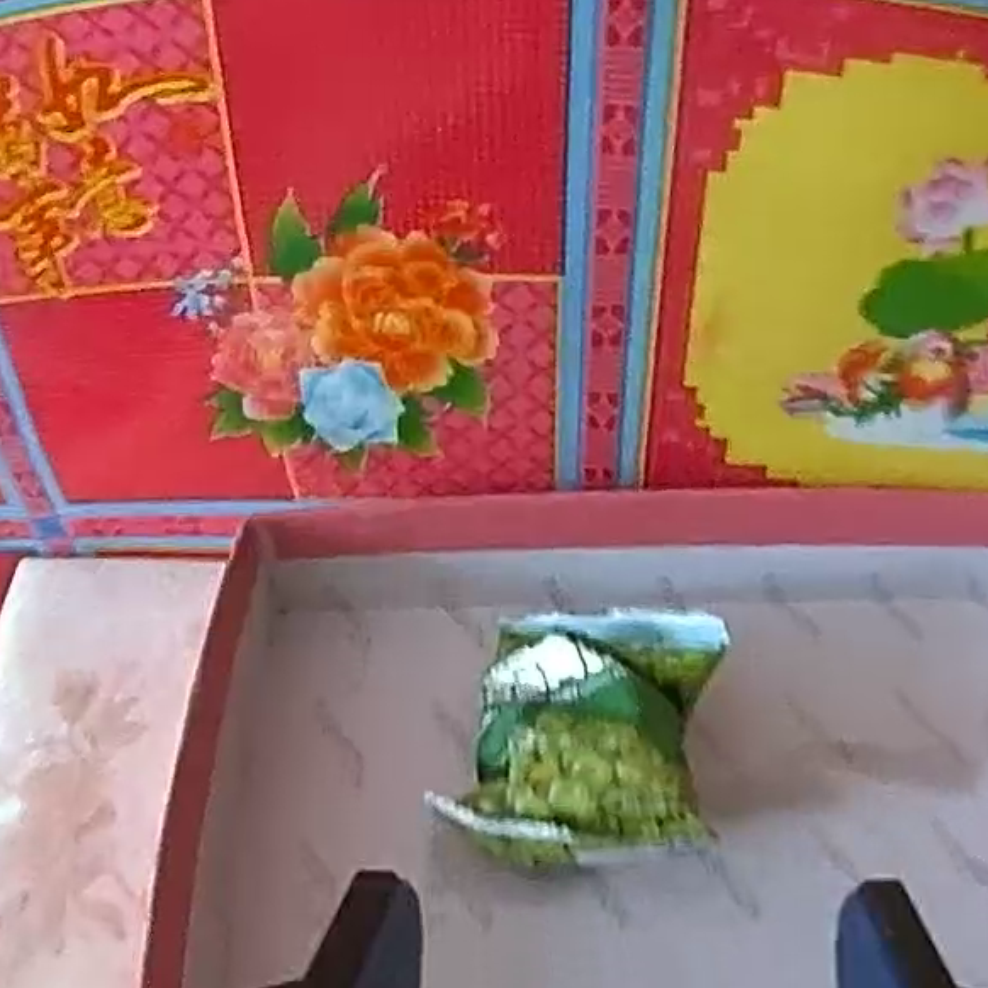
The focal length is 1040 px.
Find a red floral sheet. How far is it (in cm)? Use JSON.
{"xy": [121, 14], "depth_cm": 14.8}
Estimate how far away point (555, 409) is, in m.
0.225
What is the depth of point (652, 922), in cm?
20.1
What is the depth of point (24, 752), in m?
0.214
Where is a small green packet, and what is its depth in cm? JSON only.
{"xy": [583, 703], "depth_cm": 19.8}
